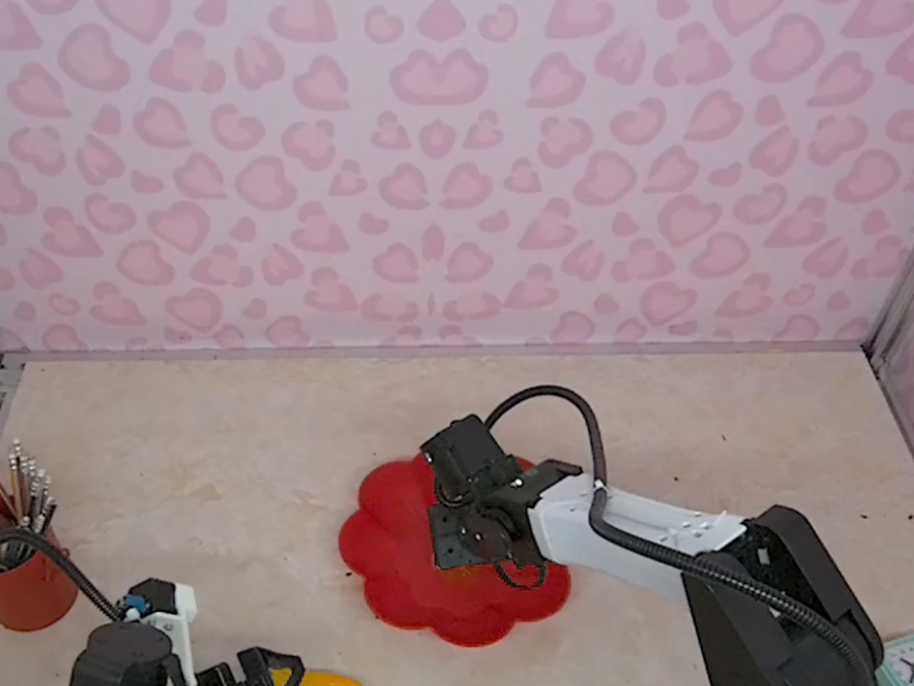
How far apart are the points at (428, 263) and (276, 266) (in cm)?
18.9
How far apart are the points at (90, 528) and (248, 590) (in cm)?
20.6
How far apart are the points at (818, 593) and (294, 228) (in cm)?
74.3
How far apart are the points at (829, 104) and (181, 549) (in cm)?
85.3
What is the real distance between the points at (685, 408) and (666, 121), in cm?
35.8
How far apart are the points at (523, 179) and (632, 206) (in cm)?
13.6
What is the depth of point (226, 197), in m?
1.091
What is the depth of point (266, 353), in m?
1.260
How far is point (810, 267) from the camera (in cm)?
117.7
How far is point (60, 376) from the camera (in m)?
1.222
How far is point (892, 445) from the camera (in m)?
1.150
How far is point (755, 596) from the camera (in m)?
0.572
